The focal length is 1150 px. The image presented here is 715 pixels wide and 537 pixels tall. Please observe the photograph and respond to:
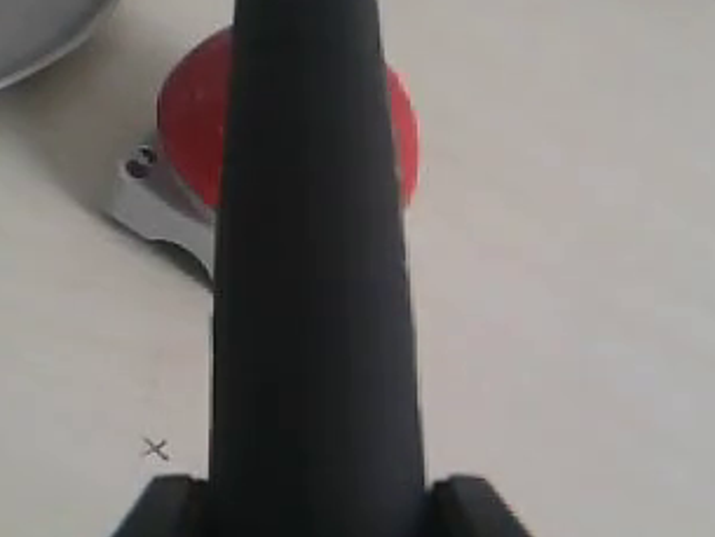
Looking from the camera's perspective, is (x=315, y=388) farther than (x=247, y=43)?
No

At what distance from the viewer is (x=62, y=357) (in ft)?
1.194

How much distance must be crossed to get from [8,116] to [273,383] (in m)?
0.334

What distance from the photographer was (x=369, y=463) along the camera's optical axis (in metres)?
0.105

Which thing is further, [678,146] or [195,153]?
[678,146]

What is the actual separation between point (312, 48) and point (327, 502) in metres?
0.057

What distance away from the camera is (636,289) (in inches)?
18.29

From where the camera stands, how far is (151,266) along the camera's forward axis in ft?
1.296

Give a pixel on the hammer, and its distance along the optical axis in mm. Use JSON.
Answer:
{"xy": [310, 186], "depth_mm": 122}

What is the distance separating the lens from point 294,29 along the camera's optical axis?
0.450ft

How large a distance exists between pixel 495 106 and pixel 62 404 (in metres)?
0.242

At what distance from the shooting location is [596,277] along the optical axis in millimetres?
462

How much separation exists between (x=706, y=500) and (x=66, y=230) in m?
0.241

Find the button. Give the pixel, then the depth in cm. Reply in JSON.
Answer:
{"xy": [193, 127], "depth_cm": 36.1}

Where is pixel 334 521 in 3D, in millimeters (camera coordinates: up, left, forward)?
(-22, 2, 101)

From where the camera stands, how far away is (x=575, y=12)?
0.565 meters

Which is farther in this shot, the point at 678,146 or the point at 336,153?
the point at 678,146

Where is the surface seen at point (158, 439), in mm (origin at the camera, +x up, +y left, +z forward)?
(-53, 62, 358)

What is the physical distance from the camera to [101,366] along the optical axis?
0.366m
